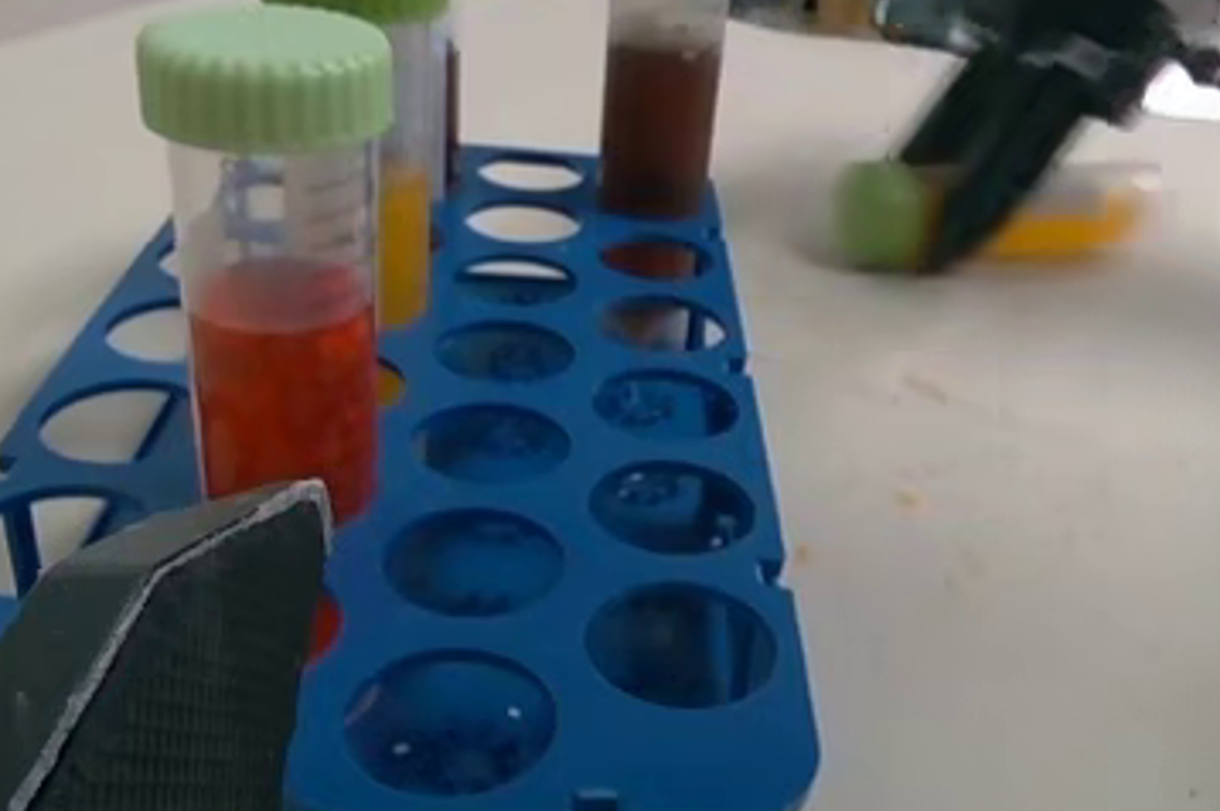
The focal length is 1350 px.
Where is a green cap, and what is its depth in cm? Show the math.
Pixel: (236, 80)
Edge pixels: (141, 80), (390, 80)
Apparent size = 390 − 141 = 249 px
True size ≈ 3.2 cm
Distance from the camera = focal length × true size ÷ apparent size = 1350 × 3.2 ÷ 249 = 17.3 cm
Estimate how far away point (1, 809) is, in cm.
6.0
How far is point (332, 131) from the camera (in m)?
0.18
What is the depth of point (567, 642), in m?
0.19
